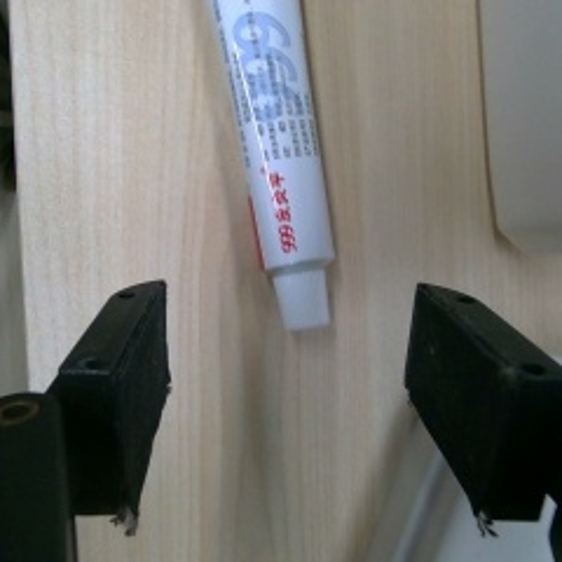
Q: What's the depth to the lid at pixel [303, 289]? Answer in a sentence.
A: From the lens, the lid at pixel [303, 289] is about 14.2 centimeters away.
Q: How wide should I open the fingers to get around the lid at pixel [303, 289]? Tell me briefly.
A: The width of the lid at pixel [303, 289] is 1.3 centimeters.
Q: What depth would a depth sensor at the camera report for the white tube at pixel [261, 29]? Answer in a sentence.
A: The distance between the camera and the white tube at pixel [261, 29] comes out to 14.3 centimeters.
